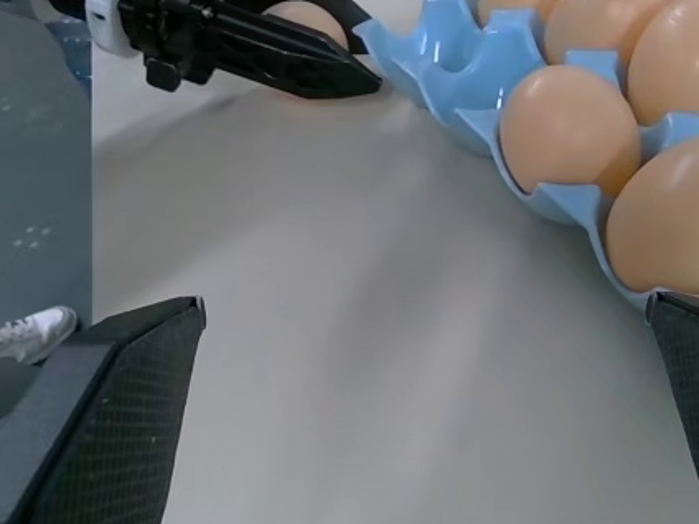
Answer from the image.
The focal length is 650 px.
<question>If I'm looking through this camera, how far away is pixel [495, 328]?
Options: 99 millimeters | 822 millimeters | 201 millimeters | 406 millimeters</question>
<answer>201 millimeters</answer>
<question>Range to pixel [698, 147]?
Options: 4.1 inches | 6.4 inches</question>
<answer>6.4 inches</answer>
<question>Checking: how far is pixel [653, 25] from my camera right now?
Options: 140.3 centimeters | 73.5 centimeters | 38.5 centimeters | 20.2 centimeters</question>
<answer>20.2 centimeters</answer>
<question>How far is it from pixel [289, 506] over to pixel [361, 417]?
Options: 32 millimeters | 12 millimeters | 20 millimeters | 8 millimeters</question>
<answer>32 millimeters</answer>
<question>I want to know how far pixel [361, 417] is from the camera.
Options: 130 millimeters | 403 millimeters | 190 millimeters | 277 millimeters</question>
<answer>190 millimeters</answer>
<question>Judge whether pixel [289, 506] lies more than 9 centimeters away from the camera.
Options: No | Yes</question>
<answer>Yes</answer>
